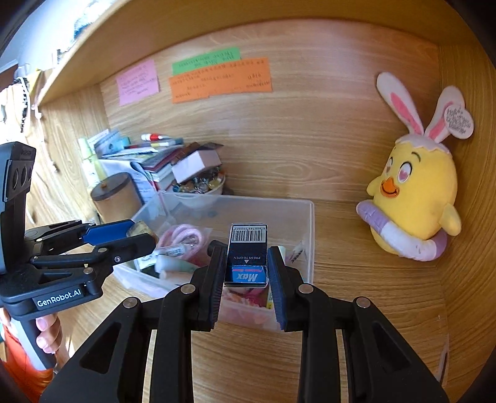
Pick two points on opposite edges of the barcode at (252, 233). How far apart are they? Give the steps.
Physical span ≈ 2.4 cm
Endpoints: (231, 234), (265, 233)
Span in the image = √((265 - 231)² + (234 - 233)²) = 34 px
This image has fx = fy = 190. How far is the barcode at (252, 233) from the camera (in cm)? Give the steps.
Depth = focal length × physical span / span in the image = 190 × 2.4 / 34 = 13.4 cm
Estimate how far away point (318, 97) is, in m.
0.261
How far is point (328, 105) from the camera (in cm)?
26.3
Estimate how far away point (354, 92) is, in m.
0.232
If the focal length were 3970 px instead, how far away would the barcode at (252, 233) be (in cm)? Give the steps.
Depth = focal length × physical span / span in the image = 3970 × 2.4 / 34 = 280.2 cm
